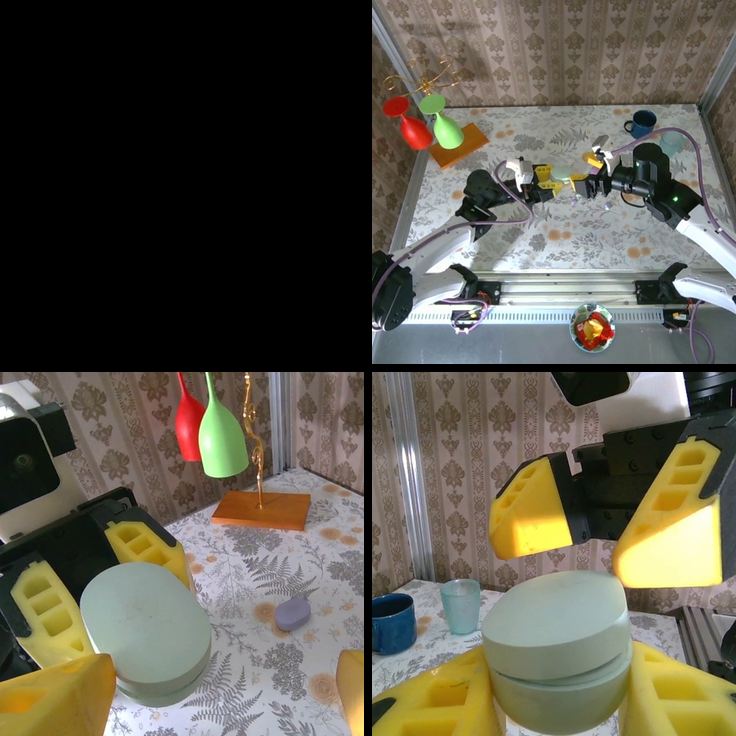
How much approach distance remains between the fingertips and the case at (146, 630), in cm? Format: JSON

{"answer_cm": 1.4}

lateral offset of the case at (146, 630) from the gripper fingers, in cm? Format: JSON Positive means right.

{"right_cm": -2.8}

